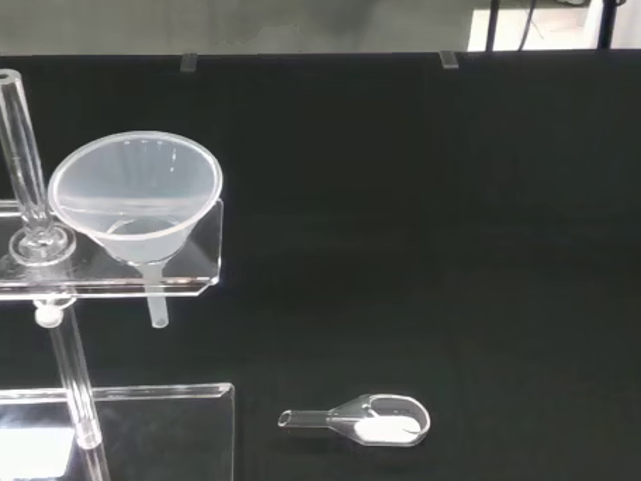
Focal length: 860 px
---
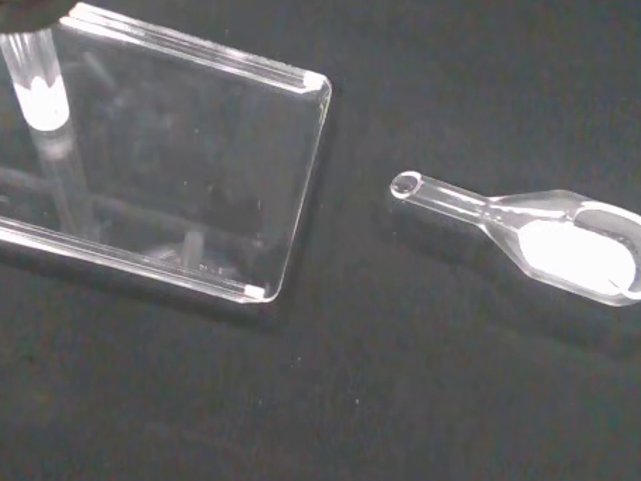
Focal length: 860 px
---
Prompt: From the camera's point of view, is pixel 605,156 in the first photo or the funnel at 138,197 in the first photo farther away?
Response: pixel 605,156 in the first photo

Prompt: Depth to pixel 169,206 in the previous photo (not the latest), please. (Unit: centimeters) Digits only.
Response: 48.5

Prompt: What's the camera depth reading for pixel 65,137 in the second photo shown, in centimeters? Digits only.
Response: 31.7

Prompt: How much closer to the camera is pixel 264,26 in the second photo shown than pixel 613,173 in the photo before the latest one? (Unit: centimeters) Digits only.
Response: 51.6

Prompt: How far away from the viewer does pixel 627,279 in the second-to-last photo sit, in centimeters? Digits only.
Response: 74.2

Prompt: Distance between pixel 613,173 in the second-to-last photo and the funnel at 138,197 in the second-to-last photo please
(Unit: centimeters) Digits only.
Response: 54.5

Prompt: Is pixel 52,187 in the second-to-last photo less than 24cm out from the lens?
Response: no

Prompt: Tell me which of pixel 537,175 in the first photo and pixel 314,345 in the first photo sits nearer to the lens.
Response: pixel 314,345 in the first photo

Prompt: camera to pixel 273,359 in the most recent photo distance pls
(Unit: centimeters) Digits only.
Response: 30.4

